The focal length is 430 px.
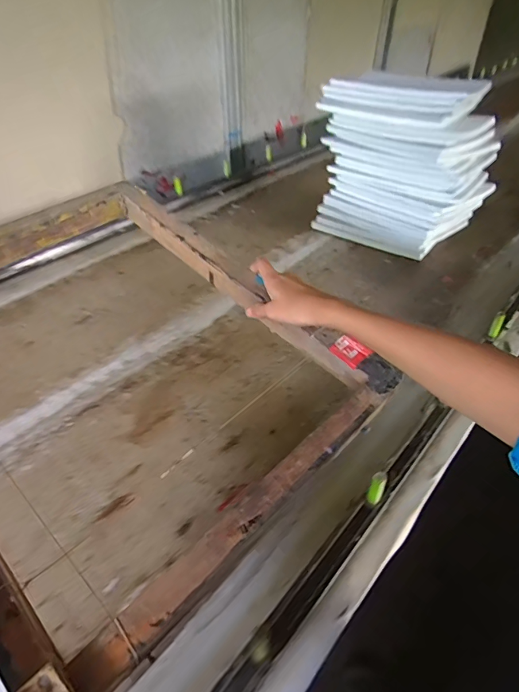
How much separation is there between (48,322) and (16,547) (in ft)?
1.405

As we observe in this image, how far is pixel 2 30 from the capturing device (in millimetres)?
1037

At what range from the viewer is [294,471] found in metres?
0.374

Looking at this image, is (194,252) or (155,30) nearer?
(194,252)

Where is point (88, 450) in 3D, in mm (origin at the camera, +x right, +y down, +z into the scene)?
(-229, 139, 572)

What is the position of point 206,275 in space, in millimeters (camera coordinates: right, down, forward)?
(-70, -94, 567)

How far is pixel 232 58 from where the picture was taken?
1458 mm

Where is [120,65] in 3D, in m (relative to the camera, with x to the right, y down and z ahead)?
(-0.399, -0.806, 1.226)

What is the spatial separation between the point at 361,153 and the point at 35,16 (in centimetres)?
88.1

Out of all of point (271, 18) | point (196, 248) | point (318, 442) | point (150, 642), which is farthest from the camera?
point (271, 18)

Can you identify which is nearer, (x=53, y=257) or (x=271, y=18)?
(x=53, y=257)

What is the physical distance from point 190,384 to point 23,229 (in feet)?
1.017

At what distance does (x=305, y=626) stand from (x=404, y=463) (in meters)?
0.214

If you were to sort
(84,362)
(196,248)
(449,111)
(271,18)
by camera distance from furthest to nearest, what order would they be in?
(271,18), (449,111), (84,362), (196,248)

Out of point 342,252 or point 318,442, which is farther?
point 342,252

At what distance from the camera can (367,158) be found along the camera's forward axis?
0.915m

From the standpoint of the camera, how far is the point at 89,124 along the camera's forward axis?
123.8 centimetres

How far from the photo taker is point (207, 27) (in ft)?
4.415

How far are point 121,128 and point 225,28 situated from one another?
0.487 meters

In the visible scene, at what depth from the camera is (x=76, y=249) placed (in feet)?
3.223

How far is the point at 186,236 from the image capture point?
1.884 feet

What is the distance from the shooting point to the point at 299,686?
390mm

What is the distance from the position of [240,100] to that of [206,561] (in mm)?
1627
